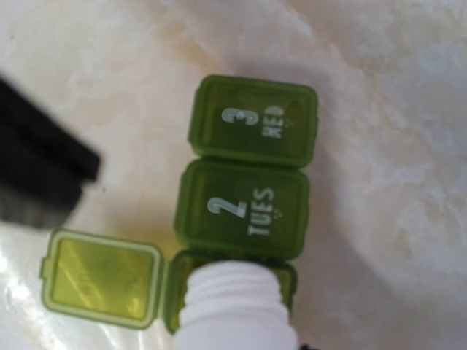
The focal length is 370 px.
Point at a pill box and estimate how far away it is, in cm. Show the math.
Position in the image: (252, 120)
Edge pixels: (192, 113), (316, 128)
Apparent span = √((316 − 192)² + (128 − 113)²) = 125 px
Actual span ≈ 4.1 cm
Distance from the camera = focal length × actual span ÷ apparent span = 370 × 4.1 ÷ 125 = 12.1 cm
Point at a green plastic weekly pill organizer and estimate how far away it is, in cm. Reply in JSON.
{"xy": [248, 168], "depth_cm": 11.7}
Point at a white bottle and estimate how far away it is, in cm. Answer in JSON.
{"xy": [233, 299], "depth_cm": 8.7}
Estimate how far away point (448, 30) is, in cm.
15.0
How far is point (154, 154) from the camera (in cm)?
14.4
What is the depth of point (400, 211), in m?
0.137
